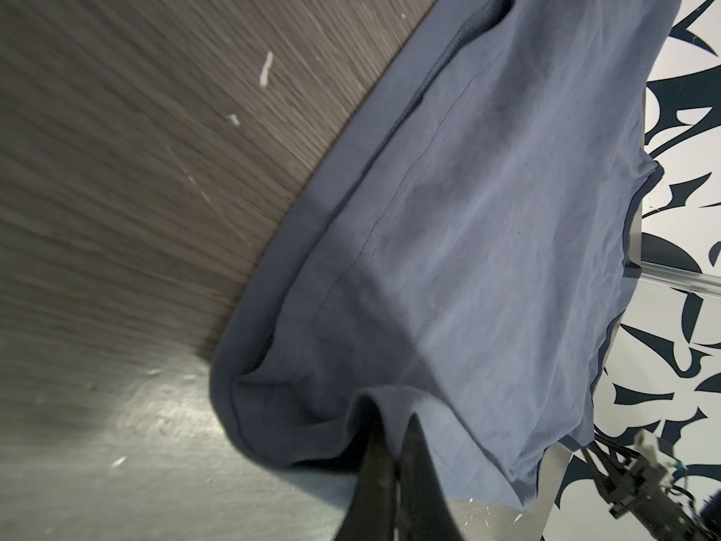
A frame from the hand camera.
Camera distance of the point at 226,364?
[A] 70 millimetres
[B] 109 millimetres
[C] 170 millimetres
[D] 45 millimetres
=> [B] 109 millimetres
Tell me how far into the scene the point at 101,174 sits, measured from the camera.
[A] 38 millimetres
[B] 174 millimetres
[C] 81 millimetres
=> [C] 81 millimetres
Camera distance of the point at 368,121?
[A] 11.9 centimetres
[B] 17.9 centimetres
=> [A] 11.9 centimetres
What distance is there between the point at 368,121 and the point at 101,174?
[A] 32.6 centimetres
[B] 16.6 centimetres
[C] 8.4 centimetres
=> [C] 8.4 centimetres
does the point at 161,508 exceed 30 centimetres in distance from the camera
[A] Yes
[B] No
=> [B] No
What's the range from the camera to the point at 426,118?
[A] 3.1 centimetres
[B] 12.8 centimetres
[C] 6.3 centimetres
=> [B] 12.8 centimetres
